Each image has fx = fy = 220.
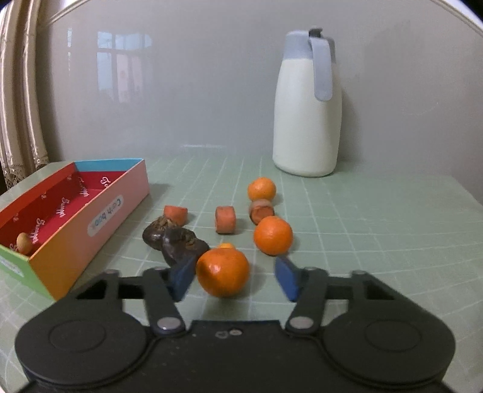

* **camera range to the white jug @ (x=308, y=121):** 13.4 inches
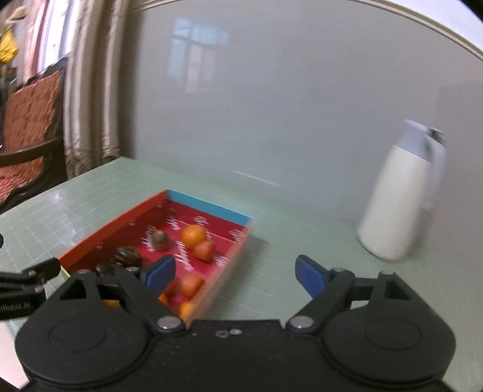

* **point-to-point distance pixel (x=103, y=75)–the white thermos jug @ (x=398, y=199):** 33.7 inches
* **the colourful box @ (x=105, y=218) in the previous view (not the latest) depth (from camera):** 9.0 inches
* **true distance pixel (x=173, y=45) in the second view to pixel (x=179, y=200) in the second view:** 18.2 inches
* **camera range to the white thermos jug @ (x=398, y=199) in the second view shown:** 12.5 inches
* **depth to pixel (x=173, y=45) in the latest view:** 19.5 inches
